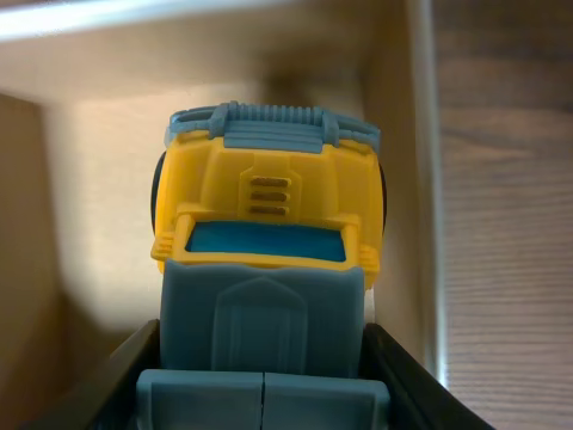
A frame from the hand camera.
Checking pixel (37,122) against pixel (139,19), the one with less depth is pixel (139,19).
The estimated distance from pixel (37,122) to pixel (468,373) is 27.3 centimetres.
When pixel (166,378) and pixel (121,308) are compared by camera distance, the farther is pixel (121,308).
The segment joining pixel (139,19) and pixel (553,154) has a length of 20.3 centimetres.
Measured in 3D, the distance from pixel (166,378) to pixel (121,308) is 17.0 centimetres.
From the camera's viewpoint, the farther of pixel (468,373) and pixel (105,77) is pixel (468,373).
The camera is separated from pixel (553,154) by 20.4 centimetres.
